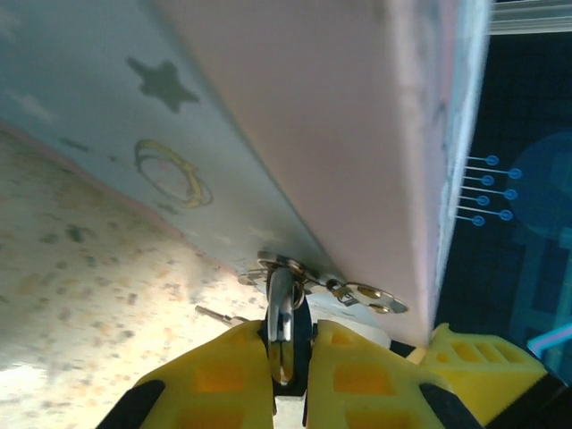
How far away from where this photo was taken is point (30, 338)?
0.272 feet

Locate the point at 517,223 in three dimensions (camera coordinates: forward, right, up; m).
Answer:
(0.589, 0.395, -0.017)

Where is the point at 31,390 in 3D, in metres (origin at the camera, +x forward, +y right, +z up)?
(0.086, -0.063, -0.044)

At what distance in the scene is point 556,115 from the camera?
22.88 inches

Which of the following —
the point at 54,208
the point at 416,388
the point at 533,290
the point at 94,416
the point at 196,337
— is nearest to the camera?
the point at 416,388

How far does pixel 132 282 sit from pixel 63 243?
0.086 feet

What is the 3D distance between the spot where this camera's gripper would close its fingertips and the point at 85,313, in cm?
5.6

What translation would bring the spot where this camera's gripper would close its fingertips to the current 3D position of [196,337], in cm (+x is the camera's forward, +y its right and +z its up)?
(4.5, -3.7, -1.5)

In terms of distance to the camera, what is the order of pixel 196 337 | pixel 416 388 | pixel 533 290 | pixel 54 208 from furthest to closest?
pixel 533 290
pixel 196 337
pixel 54 208
pixel 416 388

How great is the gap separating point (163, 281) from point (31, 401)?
45mm

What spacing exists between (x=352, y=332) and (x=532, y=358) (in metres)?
0.112

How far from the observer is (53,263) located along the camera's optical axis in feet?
0.276

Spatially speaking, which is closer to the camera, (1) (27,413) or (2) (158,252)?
(1) (27,413)

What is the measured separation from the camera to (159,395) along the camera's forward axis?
5.8 cm

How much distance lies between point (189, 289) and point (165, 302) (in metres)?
0.011

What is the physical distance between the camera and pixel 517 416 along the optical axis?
0.146 meters

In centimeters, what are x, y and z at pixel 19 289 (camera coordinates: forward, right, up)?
(7.9, -6.1, -1.7)

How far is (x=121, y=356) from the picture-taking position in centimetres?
10.8

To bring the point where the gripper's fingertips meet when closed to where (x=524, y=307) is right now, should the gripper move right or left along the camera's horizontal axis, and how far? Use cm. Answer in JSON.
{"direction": "right", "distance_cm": 39.3}

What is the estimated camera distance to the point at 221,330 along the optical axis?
0.498 feet

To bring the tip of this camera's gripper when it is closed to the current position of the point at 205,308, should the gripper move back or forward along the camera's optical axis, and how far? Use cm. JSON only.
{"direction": "forward", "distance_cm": 4.6}

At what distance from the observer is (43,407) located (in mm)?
89

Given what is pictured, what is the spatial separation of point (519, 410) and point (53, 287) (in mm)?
179

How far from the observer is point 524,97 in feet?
1.992

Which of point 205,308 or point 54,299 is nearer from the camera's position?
point 54,299

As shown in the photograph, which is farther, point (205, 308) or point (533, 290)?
point (533, 290)
